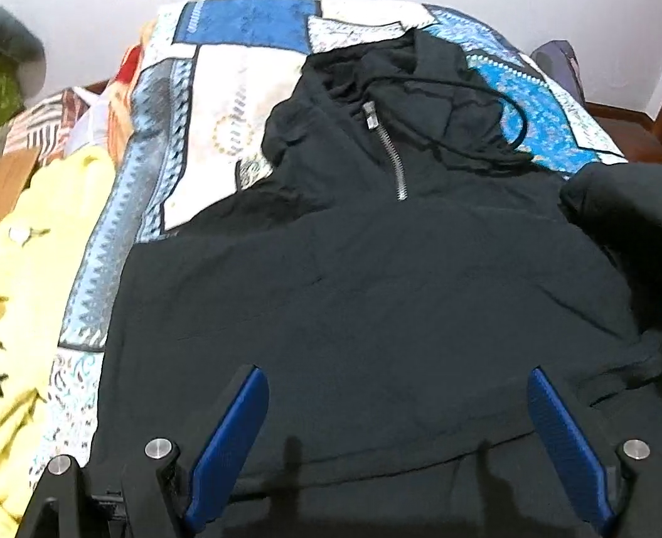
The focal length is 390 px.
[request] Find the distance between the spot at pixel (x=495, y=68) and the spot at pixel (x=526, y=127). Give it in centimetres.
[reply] Around 21.9 cm, point to point.
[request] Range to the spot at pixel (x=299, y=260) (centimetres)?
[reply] Depth: 26.6 cm.
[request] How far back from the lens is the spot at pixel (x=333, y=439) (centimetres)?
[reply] Looks like 18.0 cm.
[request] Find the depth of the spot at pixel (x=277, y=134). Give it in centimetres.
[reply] 35.8 cm.
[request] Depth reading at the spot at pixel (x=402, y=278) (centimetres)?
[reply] About 24.0 cm.
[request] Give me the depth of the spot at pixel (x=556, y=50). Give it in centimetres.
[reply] It's roughly 111.7 cm from the lens.
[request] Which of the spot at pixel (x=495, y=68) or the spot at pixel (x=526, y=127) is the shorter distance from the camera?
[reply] It looks like the spot at pixel (x=526, y=127) is nearer.
